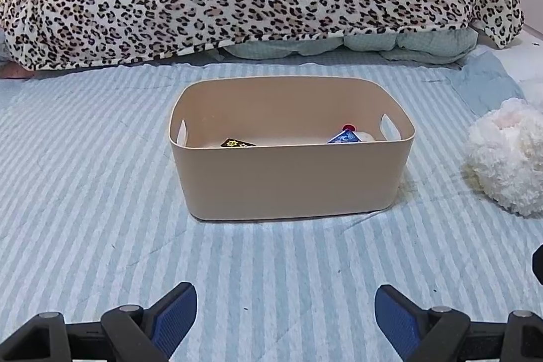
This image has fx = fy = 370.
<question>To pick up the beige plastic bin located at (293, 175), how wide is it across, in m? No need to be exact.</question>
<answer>about 0.27 m</answer>
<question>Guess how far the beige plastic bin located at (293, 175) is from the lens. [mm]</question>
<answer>about 420 mm</answer>
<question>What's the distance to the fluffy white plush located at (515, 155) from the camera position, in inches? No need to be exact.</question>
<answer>about 18 in</answer>
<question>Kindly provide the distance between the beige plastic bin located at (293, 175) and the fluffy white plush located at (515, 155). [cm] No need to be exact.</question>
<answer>about 32 cm</answer>
